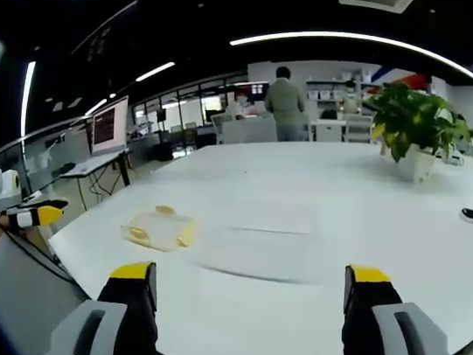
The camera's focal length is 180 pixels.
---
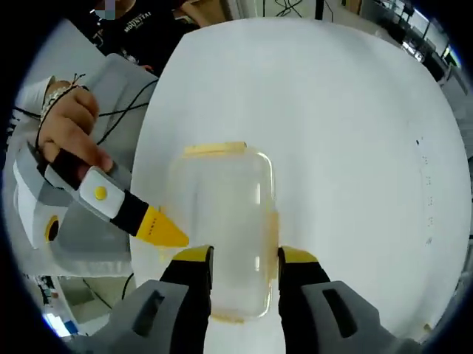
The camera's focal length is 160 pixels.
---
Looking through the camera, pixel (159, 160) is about 24 centimeters away.
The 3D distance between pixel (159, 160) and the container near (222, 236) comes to 17 centimeters.
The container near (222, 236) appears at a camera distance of 20 centimeters.
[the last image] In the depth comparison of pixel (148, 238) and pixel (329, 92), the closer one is pixel (148, 238).
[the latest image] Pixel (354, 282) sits 15 centimeters from the camera.
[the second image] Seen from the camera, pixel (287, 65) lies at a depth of 24 centimeters.
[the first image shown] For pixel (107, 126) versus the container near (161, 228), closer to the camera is the container near (161, 228).
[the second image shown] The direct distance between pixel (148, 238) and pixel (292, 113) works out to 24 centimeters.
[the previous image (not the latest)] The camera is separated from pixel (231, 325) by 16 centimeters.
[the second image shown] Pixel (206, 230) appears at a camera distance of 20 centimeters.
